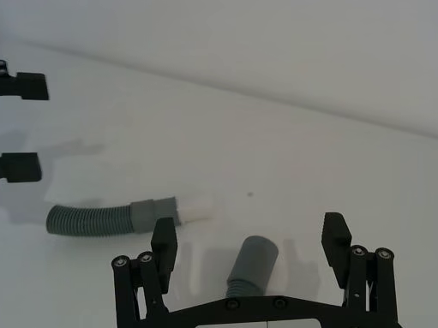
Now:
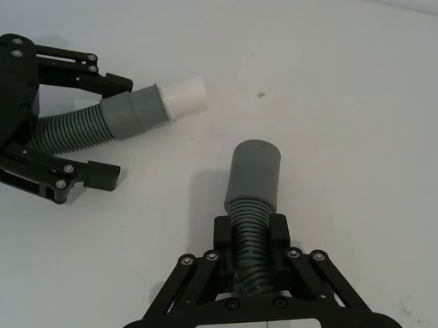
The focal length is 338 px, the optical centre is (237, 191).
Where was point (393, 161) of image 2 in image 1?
hidden
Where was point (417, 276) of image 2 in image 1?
out of view
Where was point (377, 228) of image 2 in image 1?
hidden
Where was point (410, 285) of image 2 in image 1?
out of view
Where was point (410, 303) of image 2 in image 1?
out of view
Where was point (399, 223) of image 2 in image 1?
hidden
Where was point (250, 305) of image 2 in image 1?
on the gripper
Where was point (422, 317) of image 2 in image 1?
out of view
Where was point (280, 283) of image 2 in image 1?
out of view
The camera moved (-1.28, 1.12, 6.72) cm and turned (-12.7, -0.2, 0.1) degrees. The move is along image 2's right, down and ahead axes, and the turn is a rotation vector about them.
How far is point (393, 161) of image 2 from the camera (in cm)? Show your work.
Same point in image 1: hidden, so can't triangulate
Estimated depth: about 18.5 cm
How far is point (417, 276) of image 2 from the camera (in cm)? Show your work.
Same point in image 1: out of view, so can't triangulate
Estimated depth: about 15.5 cm
